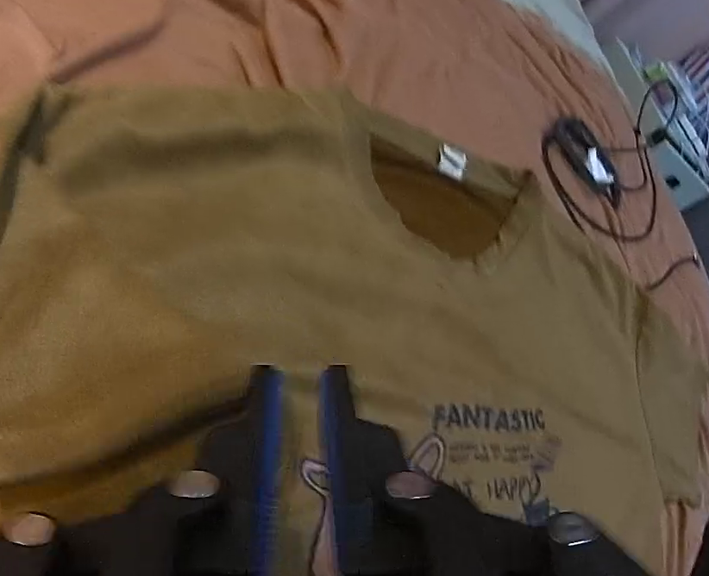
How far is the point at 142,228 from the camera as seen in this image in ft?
0.734

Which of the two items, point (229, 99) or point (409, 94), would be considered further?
point (409, 94)

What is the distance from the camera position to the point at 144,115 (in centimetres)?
23.7

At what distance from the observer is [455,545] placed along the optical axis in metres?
0.067

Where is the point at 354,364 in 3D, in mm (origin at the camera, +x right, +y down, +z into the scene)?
(0, 39, 271)

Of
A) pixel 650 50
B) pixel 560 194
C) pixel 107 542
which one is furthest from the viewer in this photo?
pixel 650 50

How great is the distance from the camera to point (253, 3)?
0.293 metres

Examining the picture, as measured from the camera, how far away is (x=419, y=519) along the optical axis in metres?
0.073

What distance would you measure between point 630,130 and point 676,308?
300 mm

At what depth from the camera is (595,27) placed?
128.8 cm

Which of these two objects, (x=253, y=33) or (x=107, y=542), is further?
(x=253, y=33)

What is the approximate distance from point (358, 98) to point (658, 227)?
471mm

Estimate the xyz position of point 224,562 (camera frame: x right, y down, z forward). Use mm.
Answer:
(-17, 39, 66)

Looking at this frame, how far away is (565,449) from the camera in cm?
35.2

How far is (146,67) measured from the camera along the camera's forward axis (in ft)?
0.829

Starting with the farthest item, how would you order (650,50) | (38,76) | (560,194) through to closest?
(650,50), (560,194), (38,76)

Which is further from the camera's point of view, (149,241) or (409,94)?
(409,94)

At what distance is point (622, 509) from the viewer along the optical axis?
0.366 m

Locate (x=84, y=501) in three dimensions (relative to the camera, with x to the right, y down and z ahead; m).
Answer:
(-0.093, 0.078, 0.161)

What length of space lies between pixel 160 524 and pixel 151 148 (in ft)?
0.680

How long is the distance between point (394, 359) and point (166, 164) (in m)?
0.157

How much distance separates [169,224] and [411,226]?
155 millimetres

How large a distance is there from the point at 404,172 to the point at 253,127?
4.51 inches
